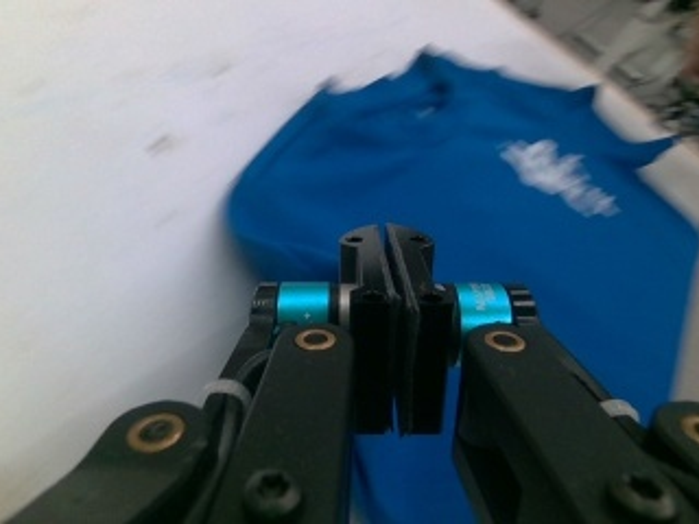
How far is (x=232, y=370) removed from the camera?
0.08 meters

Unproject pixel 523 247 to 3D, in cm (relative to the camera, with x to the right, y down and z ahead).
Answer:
(10.0, -0.8, 27.6)

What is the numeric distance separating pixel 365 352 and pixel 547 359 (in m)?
0.03

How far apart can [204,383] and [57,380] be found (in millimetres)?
42

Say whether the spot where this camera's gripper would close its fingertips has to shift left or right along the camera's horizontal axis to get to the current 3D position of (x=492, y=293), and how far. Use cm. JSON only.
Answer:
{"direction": "right", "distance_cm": 2.0}

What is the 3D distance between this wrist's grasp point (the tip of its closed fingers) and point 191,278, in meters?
0.09

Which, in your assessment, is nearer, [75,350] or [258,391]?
[258,391]

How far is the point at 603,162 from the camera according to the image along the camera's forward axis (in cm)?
39.1

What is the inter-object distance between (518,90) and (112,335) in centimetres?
37.4

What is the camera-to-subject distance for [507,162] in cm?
32.8

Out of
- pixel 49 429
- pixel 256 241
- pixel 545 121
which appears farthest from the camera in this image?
pixel 545 121

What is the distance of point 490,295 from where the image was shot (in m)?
0.09

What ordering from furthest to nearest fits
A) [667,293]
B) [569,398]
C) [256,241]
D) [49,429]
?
[667,293] > [256,241] > [49,429] > [569,398]

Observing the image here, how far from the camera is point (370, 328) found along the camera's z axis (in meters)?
0.09

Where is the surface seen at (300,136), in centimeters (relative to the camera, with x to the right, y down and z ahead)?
(-2.6, -6.6, 25.0)

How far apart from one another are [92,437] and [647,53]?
142.01 inches

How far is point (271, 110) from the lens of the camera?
262mm

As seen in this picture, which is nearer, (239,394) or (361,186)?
(239,394)

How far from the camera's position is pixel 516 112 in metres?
0.38

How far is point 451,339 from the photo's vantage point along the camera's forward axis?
0.09 metres

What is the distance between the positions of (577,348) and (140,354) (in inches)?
8.09

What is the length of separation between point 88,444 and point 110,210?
89mm

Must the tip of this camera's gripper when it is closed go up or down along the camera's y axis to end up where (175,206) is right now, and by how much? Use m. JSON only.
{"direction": "up", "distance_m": 0.029}

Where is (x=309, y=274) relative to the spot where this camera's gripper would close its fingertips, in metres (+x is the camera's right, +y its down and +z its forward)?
(-0.024, -0.001, 0.077)

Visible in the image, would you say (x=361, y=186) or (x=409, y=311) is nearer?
(x=409, y=311)

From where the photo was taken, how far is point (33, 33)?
22.1 centimetres

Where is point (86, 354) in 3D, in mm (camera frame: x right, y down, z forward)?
(-81, 29, 143)
